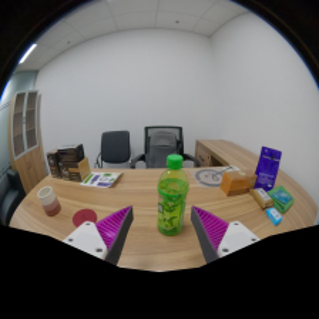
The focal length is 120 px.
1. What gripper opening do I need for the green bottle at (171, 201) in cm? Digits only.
5.3
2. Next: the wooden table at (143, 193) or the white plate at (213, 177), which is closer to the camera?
wooden table
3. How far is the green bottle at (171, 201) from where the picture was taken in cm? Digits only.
22.2
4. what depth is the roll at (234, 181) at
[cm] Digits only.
38.0
